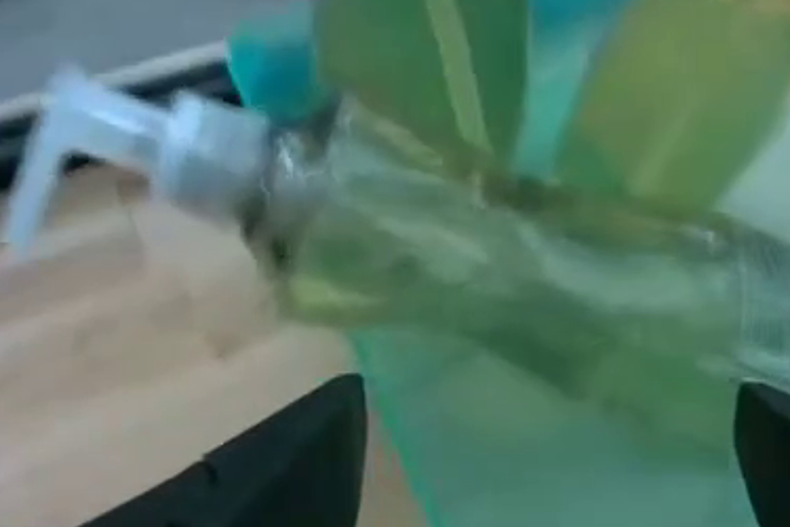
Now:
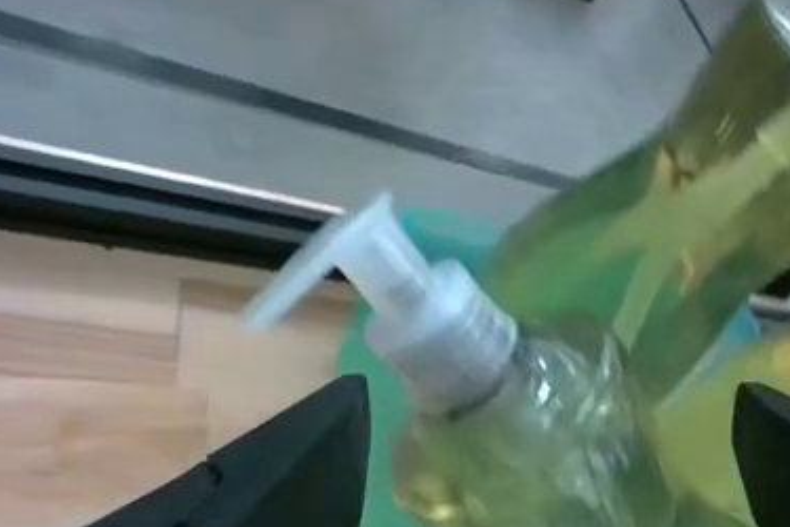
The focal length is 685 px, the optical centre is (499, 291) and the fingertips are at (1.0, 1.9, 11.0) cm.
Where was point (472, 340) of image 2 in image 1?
[219, 157]
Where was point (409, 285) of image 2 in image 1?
[141, 140]
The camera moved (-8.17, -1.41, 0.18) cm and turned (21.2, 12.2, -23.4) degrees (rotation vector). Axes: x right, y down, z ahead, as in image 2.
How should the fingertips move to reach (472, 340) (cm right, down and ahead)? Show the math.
Same point in image 1: (219, 157)
Lens distortion: small
Corrected for the turn = (219, 157) rotated by (-21.2, -12.2, 23.4) degrees = (80, 267)
Parallax in x = 80 - 472 = -392 px
Pixels from centre = 80 - 499 = -419 px
Depth = (focal length * move right - pixels from centre * move ahead) / parallax = (685 * (-8.17) - (-419) * 0.18) / (-392) = (-5596.45 - (-75.42)) / (-392) = -5521.03 / (-392) = 14.1 cm
Right of the camera = (x - centre x) * depth / focal length = (472 - 499) * 14.1 / 685 = -0.6 cm
Down from the camera = (y - centre y) * depth / focal length = (340 - 291) * 14.1 / 685 = 1.0 cm
Offset = (right, down, depth) - fingertips = (-0.6, 1.0, 14.1) - (1.0, 1.9, 11.0) = (-1.6, -0.9, 3.1) cm
If I closed now, would that point be between the fingertips? no
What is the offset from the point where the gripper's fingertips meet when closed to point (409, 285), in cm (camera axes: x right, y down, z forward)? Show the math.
Same point in image 1: (141, 140)
Lens distortion: small
Corrected for the turn = (141, 140) rotated by (-21.2, -12.2, 23.4) degrees = (9, 216)
Parallax in x = 9 - 409 = -400 px
Pixels from centre = 9 - 499 = -490 px
Depth = (focal length * move right - pixels from centre * move ahead) / parallax = (685 * (-8.17) - (-490) * 0.18) / (-400) = (-5596.45 - (-88.2)) / (-400) = -5508.25 / (-400) = 13.8 cm
Right of the camera = (x - centre x) * depth / focal length = (409 - 499) * 13.8 / 685 = -1.8 cm
Down from the camera = (y - centre y) * depth / focal length = (285 - 291) * 13.8 / 685 = -0.1 cm
Offset = (right, down, depth) - fingertips = (-1.8, -0.1, 13.8) - (1.0, 1.9, 11.0) = (-2.8, -2.0, 2.8) cm
If I closed now, would that point be between the fingertips? no
